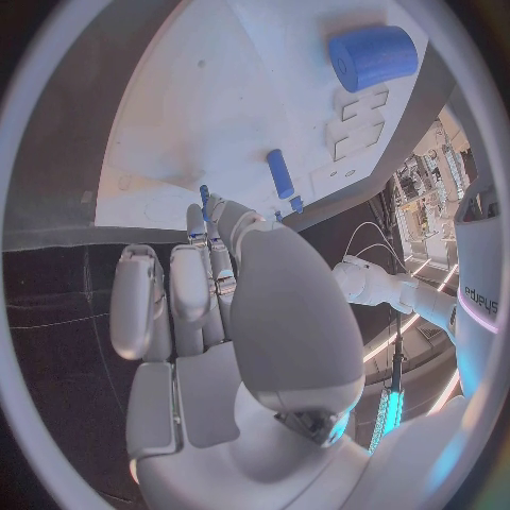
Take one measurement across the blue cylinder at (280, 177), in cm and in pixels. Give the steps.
True size ≈ 4.2 cm
Opposite edges: (273, 151), (287, 197)
Apparent size = √((287 - 273)² + (197 - 151)²) = 48 px
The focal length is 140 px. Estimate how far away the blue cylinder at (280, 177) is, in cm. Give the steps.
Depth = focal length × true size / apparent size = 140 × 4.2 / 48 = 12.2 cm
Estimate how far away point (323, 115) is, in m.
0.105
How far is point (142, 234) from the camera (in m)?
0.207
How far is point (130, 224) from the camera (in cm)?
16.7
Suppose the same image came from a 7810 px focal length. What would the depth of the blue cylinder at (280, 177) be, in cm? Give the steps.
Depth = focal length × true size / apparent size = 7810 × 4.2 / 48 = 683.4 cm
